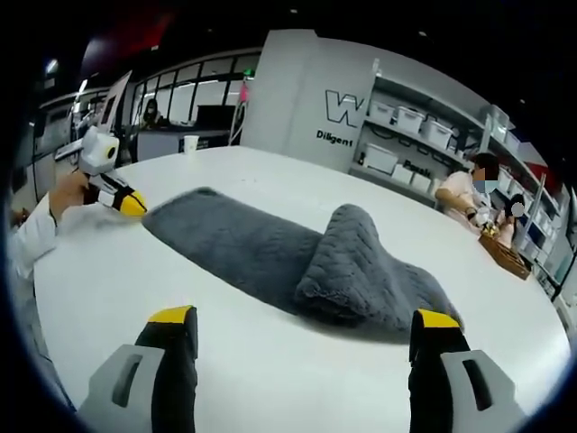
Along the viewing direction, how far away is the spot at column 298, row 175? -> 28.8 in.
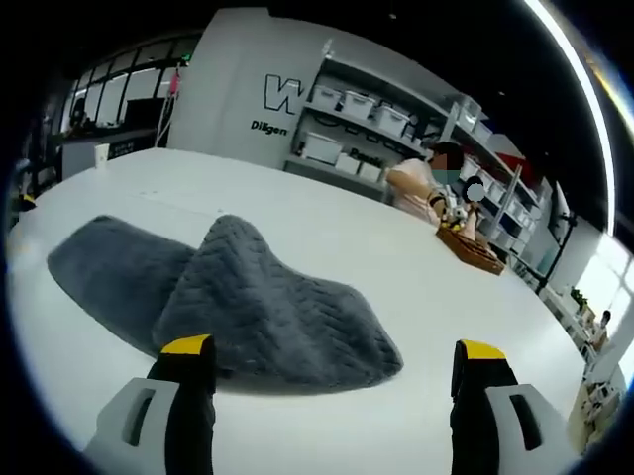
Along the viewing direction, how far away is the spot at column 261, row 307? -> 7.2 in.
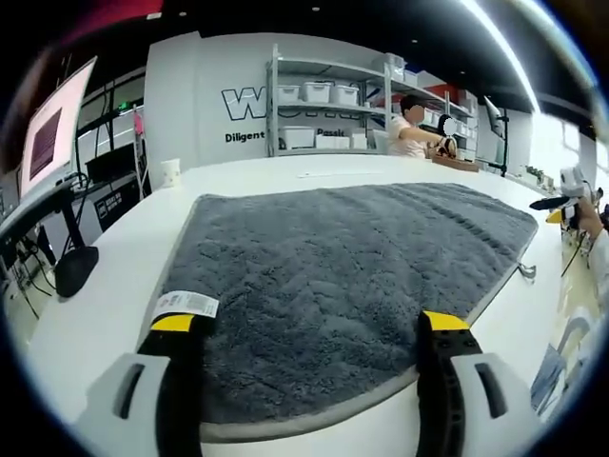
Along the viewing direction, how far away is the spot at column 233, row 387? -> 2.7 in.
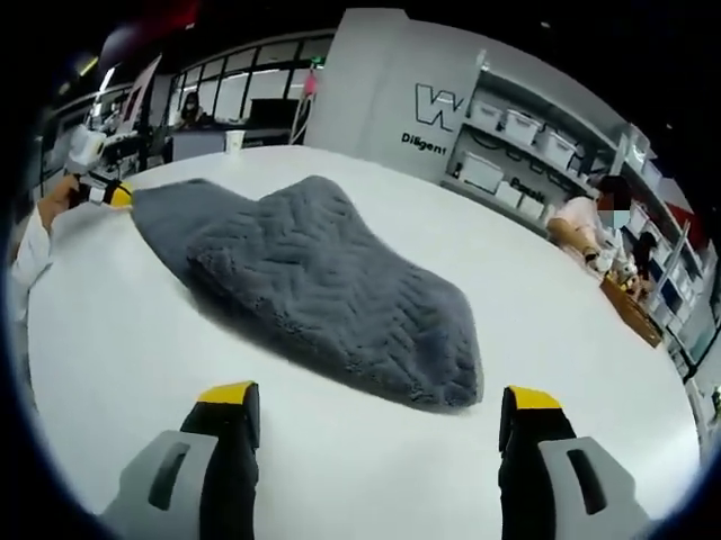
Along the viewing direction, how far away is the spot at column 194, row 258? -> 6.2 in.
